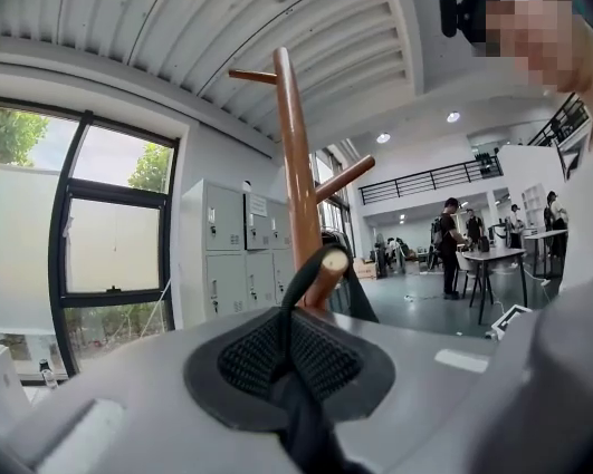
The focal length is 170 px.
Question: Please give distance of point [381, 274] from the short peg at [333, 270]. Give it in m.
Answer: 6.60 m

Question: Please give distance of point [407, 271] from point [412, 156]. Give it in m.
Answer: 4.82 m

Question: Please give distance of point [191, 254] from point [399, 221]. Give it in m.
Answer: 8.12 m

Question: Please give distance of point [419, 306] from point [249, 267]. Give it in m.
Answer: 2.84 m

Question: How far does the camera sit from the short peg at [333, 270] in m?
Answer: 0.10 m

Question: is point [249, 267] further away than 0.5 m from cam
(yes/no)
Answer: yes

Question: Is point [191, 254] further back in the scene than point [412, 156]? (yes/no)
Answer: no

Question: For this image, determine the depth of point [399, 221]. Give it in m.
Answer: 7.04 m

